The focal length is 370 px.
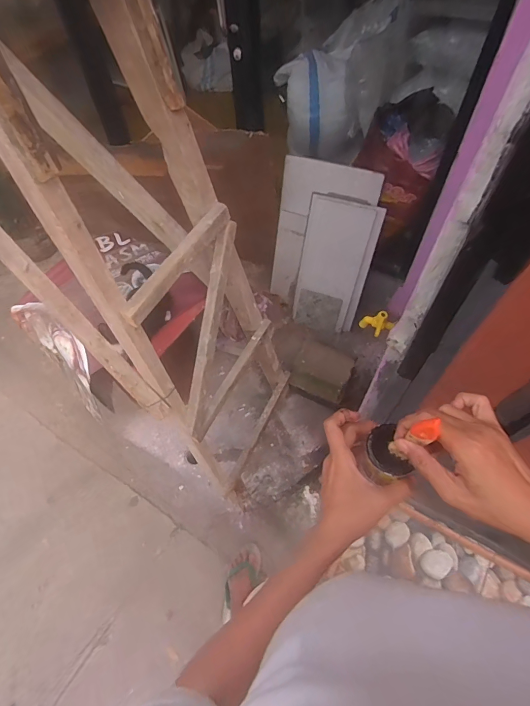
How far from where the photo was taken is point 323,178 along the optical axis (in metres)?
1.474

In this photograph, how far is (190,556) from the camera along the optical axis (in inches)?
53.24

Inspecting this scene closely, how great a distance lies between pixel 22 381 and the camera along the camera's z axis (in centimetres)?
179.4

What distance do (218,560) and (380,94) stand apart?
2.020 metres

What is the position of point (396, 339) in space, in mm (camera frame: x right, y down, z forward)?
(247, -28, 712)

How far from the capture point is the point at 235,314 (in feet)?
3.891

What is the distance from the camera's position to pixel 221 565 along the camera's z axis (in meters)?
1.340

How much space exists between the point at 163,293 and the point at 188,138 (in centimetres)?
30.1

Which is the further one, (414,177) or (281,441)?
(281,441)

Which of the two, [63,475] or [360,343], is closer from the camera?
[63,475]

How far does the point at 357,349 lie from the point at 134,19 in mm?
1475

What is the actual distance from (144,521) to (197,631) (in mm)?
410

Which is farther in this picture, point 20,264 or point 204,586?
point 204,586

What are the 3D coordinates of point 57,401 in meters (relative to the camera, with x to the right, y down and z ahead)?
(-0.975, 0.223, 1.703)

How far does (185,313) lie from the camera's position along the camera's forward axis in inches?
46.60

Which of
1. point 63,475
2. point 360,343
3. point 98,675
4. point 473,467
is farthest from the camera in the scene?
point 360,343

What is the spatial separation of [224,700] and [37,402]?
5.729ft

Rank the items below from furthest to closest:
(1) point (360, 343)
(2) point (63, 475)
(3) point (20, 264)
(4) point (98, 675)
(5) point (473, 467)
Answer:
(1) point (360, 343) → (2) point (63, 475) → (4) point (98, 675) → (3) point (20, 264) → (5) point (473, 467)

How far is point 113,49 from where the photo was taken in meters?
0.573

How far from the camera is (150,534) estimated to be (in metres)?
1.394

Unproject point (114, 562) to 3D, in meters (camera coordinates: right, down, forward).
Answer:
(-0.554, 0.763, 1.365)

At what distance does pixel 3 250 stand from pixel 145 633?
123.9cm

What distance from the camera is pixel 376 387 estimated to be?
89.7 centimetres
